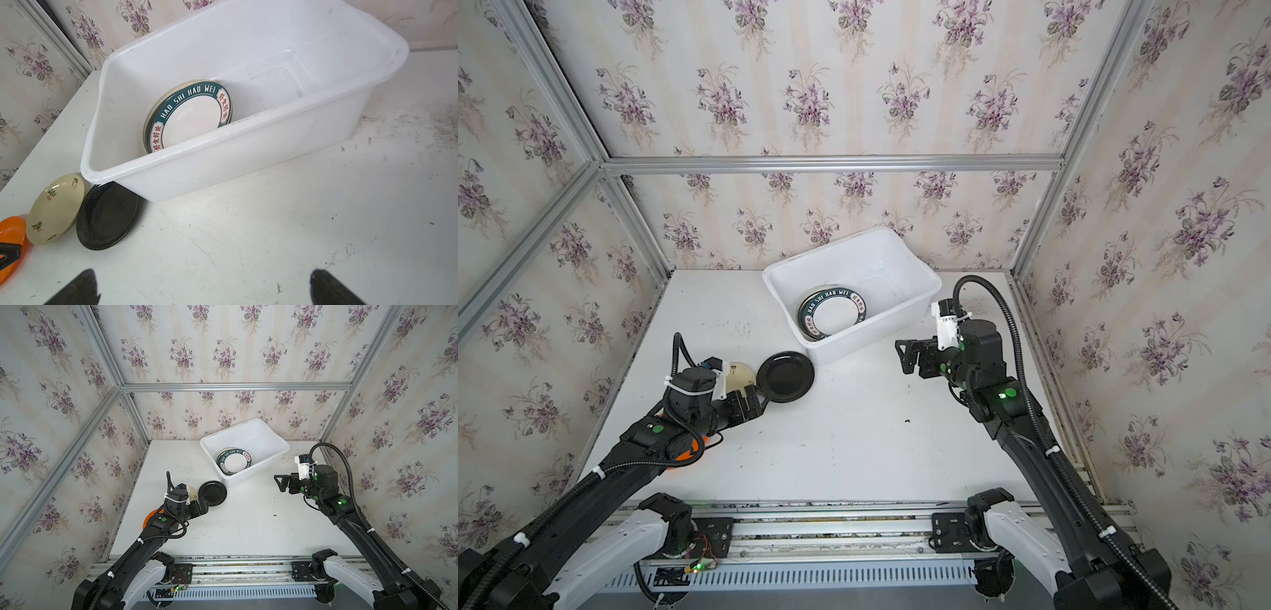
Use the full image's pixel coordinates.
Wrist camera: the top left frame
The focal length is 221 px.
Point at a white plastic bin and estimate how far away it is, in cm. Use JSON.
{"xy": [223, 164], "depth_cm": 31.8}
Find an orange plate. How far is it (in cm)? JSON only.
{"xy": [9, 231], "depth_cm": 50.2}
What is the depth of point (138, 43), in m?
0.454
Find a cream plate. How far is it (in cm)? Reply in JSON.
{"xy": [56, 211], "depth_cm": 49.7}
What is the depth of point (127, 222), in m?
0.402
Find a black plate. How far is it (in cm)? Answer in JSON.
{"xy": [108, 214], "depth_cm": 43.4}
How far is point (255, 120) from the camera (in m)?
0.248
